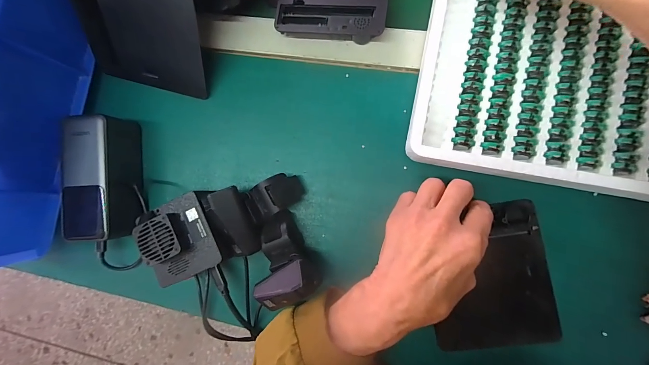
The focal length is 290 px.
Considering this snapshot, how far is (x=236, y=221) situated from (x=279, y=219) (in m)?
0.041

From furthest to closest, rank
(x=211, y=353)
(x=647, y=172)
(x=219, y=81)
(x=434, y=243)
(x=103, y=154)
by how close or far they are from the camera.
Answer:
(x=211, y=353)
(x=219, y=81)
(x=103, y=154)
(x=647, y=172)
(x=434, y=243)

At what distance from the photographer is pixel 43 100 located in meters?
0.305

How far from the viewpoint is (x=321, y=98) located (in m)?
0.308

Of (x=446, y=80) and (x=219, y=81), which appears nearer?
(x=446, y=80)

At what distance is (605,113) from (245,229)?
33.1 centimetres

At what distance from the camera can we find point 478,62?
0.254 meters

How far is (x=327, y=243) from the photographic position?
0.301 meters

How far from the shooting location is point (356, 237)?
11.68 inches

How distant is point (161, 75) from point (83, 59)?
9.6 centimetres

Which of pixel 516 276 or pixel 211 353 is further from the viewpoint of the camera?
pixel 211 353

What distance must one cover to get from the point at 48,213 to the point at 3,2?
0.217 metres

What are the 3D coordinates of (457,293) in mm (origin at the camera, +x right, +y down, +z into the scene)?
(99, 82, 212)

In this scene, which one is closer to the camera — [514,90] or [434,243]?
[434,243]

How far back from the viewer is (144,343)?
3.916ft

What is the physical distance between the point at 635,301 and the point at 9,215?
2.021 feet

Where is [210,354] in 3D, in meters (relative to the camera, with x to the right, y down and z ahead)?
(-0.449, 0.677, 1.128)

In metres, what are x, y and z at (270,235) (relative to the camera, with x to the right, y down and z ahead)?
(-0.053, 0.053, 0.284)

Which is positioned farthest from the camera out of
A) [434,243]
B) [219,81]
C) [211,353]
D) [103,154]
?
[211,353]

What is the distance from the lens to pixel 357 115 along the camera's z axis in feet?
0.988

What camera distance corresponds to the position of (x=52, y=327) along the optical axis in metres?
1.270

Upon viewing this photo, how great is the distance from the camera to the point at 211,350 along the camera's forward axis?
1.131 m

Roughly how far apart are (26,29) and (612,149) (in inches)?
20.87
